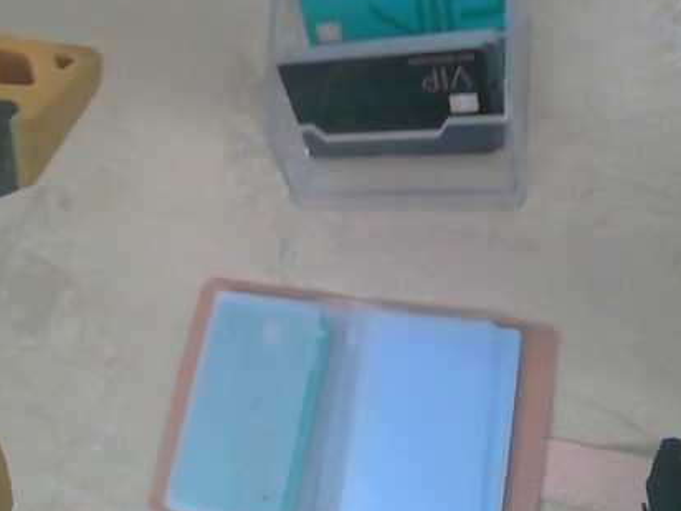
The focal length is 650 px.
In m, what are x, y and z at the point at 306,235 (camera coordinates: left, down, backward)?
(0.016, -0.009, -0.305)

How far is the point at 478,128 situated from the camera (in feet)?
0.880

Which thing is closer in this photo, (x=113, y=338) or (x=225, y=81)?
(x=113, y=338)

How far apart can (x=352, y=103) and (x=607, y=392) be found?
15.2 cm

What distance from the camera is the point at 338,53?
0.856ft

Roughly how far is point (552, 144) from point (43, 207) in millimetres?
274

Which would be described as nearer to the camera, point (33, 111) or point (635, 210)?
point (33, 111)

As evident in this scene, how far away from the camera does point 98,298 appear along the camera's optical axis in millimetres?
333

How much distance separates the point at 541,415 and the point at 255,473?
116 mm

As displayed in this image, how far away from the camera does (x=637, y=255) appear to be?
0.256m

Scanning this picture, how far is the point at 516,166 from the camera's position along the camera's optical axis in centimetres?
27.7

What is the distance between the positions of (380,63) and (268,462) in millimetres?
168

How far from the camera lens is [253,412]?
27.7 centimetres

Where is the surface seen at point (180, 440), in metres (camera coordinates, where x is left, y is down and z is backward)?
(0.070, 0.081, -0.286)

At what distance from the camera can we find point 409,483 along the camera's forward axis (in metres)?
0.250

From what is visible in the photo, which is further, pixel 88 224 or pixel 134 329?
pixel 88 224

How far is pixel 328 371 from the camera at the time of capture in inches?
10.85

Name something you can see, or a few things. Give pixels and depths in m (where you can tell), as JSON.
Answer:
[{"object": "clear plastic stand", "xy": [404, 181]}, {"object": "card holder", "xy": [354, 453], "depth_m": 0.260}]
